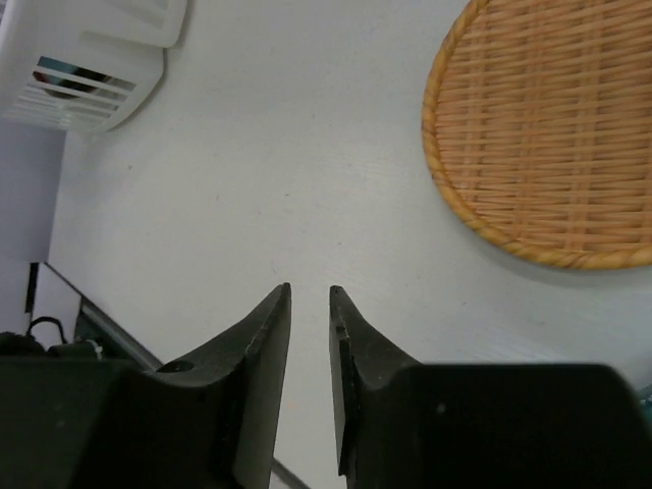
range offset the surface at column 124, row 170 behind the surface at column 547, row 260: 342 mm
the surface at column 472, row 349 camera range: 245 mm
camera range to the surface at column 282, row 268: 348 mm
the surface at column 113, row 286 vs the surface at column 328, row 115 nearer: The surface at column 328, row 115
